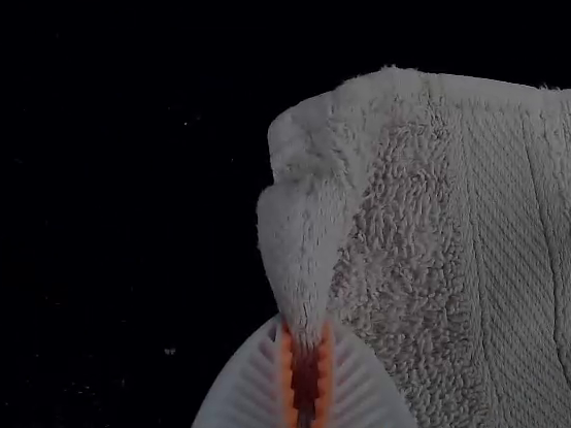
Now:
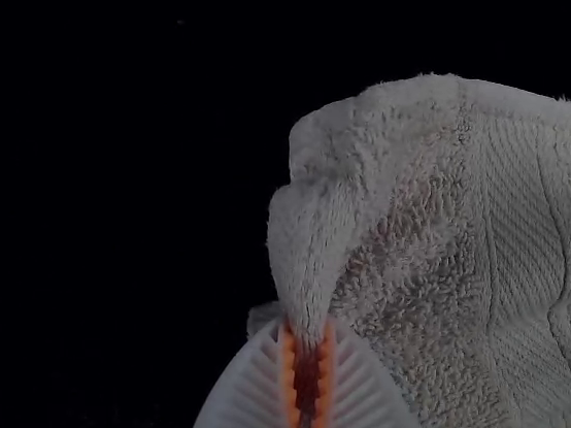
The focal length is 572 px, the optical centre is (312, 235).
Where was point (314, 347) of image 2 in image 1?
moved
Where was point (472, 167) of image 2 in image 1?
moved
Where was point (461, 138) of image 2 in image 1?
moved
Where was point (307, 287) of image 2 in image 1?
moved
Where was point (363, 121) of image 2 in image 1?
moved
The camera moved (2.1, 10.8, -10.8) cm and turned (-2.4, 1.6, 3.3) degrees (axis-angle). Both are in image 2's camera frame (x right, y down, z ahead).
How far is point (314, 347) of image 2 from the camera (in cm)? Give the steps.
Match in image 1: it moved, so can't triangulate
Depth by eye ~ 12.3 cm
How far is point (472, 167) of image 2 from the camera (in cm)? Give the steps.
Match in image 1: it moved, so can't triangulate
Depth by eye ~ 15.8 cm
